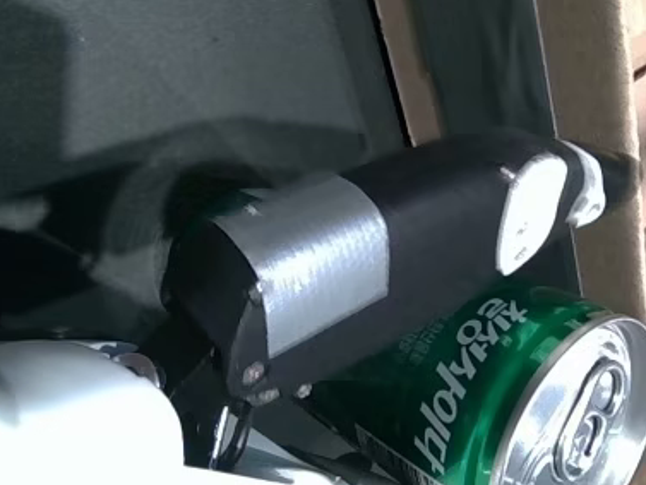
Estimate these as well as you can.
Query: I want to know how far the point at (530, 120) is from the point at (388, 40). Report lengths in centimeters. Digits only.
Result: 6.0
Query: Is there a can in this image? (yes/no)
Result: yes
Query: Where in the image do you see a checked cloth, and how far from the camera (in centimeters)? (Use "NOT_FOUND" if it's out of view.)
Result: NOT_FOUND
